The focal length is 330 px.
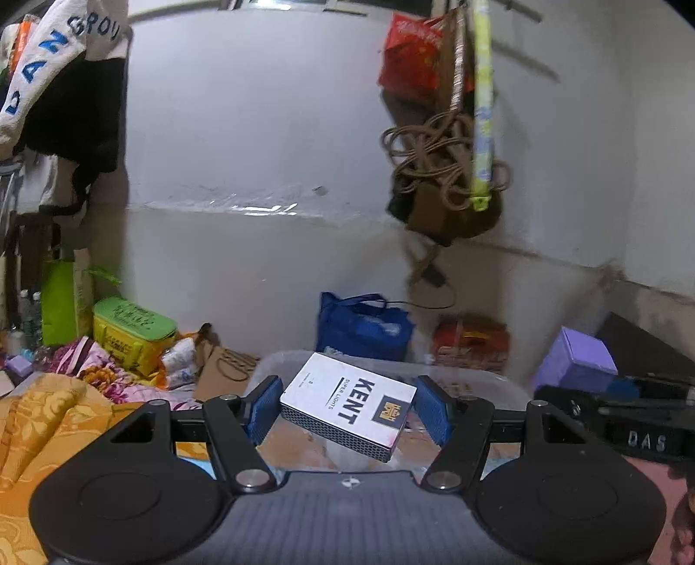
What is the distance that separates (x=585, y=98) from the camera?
2.426 ft

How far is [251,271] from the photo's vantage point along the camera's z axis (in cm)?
90.1

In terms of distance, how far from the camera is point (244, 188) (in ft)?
2.717

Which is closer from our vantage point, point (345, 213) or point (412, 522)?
point (412, 522)

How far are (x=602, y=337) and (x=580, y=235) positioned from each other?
404mm

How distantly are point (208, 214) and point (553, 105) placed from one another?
3.839 ft

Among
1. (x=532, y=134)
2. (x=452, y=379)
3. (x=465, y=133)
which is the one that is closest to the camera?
(x=452, y=379)

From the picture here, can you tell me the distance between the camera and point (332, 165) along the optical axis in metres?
0.825

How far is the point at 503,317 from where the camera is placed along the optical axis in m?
0.993

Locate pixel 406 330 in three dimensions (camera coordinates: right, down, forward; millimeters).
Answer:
(161, 60, 864)

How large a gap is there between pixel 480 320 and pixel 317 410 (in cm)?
97.4

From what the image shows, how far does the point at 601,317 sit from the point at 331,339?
42.21 inches

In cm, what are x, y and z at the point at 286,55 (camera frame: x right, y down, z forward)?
(-17.2, -72.2, 70.4)

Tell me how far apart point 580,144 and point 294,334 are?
3.875 feet

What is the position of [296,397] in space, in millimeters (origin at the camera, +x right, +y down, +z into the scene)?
(-21, 37, 129)

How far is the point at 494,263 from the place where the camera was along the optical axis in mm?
933

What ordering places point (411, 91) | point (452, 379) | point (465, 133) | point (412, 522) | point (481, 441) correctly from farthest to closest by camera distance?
point (411, 91), point (465, 133), point (452, 379), point (481, 441), point (412, 522)

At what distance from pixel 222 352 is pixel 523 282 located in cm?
99.9

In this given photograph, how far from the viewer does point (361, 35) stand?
691 mm

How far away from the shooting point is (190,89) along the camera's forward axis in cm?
71.2

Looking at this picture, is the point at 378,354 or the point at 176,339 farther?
the point at 176,339

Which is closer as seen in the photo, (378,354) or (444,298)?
(378,354)

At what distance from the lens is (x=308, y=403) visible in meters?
0.128
